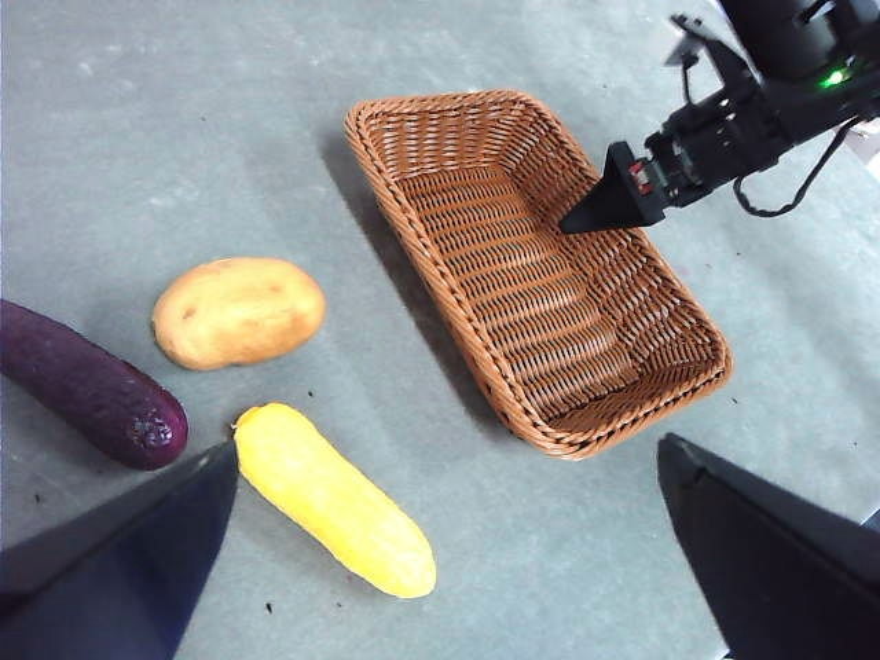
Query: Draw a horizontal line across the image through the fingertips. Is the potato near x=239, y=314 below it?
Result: no
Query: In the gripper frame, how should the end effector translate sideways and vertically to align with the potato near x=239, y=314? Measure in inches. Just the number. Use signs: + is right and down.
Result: (-4.6, 1.6)
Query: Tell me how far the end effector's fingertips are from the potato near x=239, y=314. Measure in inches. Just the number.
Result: 9.7
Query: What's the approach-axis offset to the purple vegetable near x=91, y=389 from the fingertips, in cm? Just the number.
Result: 16.4
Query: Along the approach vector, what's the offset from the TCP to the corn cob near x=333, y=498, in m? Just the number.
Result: 0.157
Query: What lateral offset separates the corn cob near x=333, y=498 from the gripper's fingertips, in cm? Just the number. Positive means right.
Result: -6.0
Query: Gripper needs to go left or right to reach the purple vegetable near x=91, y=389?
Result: left
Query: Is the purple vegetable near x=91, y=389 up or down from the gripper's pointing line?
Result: down
